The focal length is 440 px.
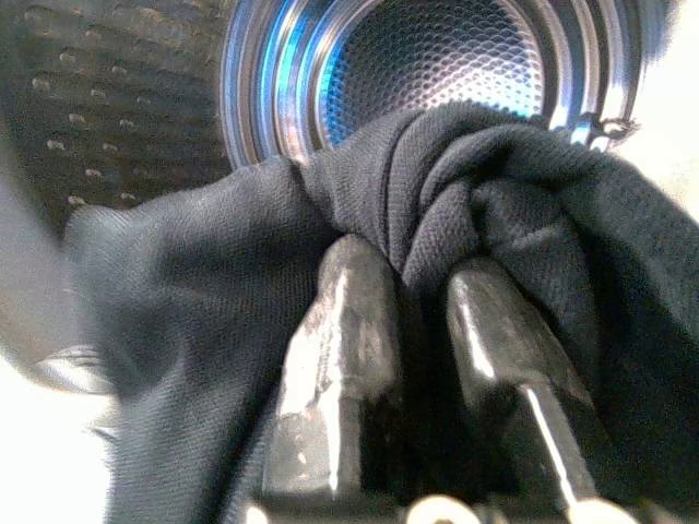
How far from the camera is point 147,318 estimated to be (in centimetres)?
9.4

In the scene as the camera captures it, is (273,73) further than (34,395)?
Yes

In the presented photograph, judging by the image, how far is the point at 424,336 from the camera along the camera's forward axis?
0.078 m

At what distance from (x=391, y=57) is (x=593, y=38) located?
251mm

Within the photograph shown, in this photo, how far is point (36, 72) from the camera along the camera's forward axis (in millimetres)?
376

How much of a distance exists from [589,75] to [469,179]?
0.538 meters

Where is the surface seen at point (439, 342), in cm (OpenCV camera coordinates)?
(1.5, 1.4, 7.5)

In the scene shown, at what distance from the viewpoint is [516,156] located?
75mm

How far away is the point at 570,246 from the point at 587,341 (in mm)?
16

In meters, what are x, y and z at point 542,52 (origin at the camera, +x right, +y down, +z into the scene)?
(0.235, -0.249, 0.536)

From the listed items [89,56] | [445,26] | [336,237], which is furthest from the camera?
[445,26]

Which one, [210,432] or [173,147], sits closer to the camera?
[210,432]

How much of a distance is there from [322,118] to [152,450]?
62.5cm

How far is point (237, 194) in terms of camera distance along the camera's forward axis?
0.095 m

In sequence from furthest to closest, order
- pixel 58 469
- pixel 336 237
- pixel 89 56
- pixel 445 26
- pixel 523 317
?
pixel 445 26 > pixel 89 56 > pixel 58 469 > pixel 336 237 > pixel 523 317

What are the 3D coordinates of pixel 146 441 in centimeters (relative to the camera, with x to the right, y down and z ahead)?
(-4.2, 3.8, 9.0)

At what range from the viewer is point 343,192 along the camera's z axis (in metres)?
0.088

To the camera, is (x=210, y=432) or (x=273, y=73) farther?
(x=273, y=73)

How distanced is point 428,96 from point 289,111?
0.681 ft

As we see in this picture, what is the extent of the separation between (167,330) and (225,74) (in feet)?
2.016

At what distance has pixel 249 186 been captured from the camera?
0.312 feet

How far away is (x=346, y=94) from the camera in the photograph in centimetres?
65.0

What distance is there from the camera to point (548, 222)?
74mm
